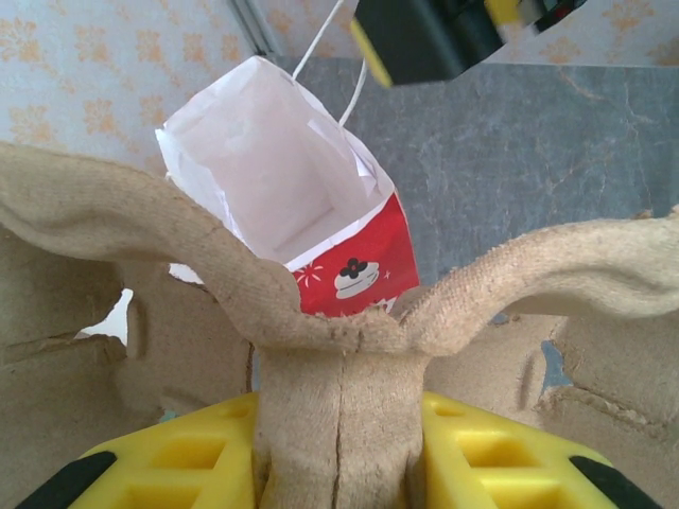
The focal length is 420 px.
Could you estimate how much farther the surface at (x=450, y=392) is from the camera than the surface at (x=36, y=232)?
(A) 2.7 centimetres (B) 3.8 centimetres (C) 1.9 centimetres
B
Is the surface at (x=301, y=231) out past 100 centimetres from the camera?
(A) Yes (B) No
B
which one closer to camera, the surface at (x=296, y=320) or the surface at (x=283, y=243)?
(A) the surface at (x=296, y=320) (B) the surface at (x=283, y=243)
A
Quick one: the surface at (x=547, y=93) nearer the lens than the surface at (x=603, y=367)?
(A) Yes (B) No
B
